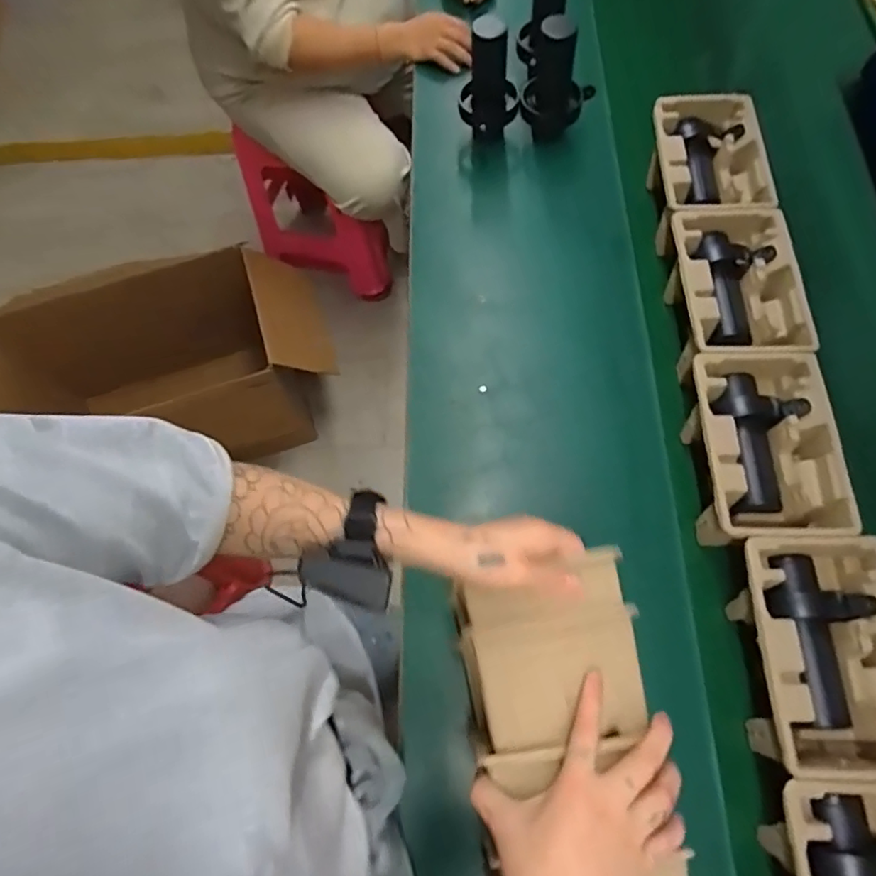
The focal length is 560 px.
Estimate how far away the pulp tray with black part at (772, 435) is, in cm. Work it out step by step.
Edges: (761, 350), (761, 534)
Actual size ≈ 22.5 cm
Apparent size = 534 − 350 = 184 px
Depth = focal length × actual size / apparent size = 560 × 22.5 / 184 = 68.5 cm
